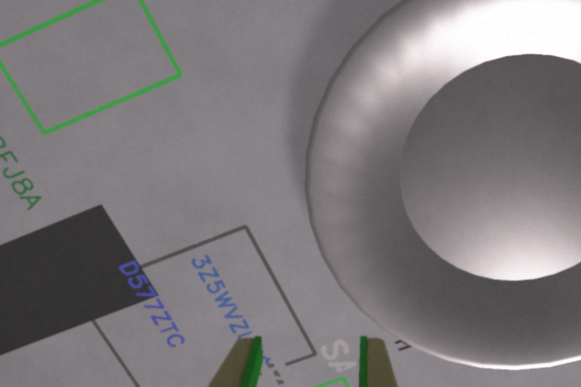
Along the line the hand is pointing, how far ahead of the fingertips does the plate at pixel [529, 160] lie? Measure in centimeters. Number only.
21
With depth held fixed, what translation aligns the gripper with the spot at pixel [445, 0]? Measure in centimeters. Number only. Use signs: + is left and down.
-4, -3
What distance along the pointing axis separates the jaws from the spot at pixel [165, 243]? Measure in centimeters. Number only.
21
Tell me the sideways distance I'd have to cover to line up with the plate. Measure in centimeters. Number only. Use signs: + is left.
-9
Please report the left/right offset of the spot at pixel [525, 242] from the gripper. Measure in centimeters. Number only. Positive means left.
-9
